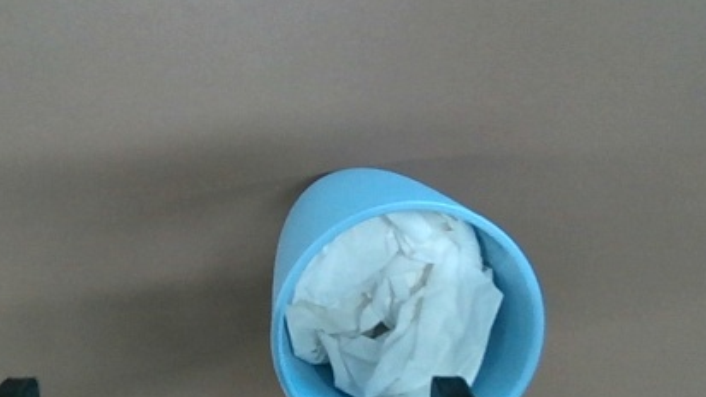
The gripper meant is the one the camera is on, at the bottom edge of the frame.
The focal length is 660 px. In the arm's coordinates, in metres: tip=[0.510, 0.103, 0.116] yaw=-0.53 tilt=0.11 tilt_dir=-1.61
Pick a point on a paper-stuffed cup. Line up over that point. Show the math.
Paper-stuffed cup: pixel (506, 380)
Going straight down, the gripper lands at: (240, 232)
Gap right in the image ≈ 0.080 m
Gap up in the image ≈ -0.017 m
Image right, in the arm's axes = (cos(yaw), sin(yaw)) = (cos(-0.53), sin(-0.53)) = (0.863, -0.506)
Image up, in the arm's axes = (-sin(yaw), cos(yaw)) = (0.506, 0.863)
Move = gap right × image right + gap up × image up = 0.080 × (0.863, -0.506) + (-0.017) × (0.506, 0.863) = (0.060, -0.055) m
New position = tip + move = (0.510, 0.103) + (0.060, -0.055) = (0.570, 0.048) m
Length of the move = √(0.060² + (-0.055)²) = 0.081 m
Lined up before the move (within 0.02 m)? 0.081 ≥ 0.02, so no
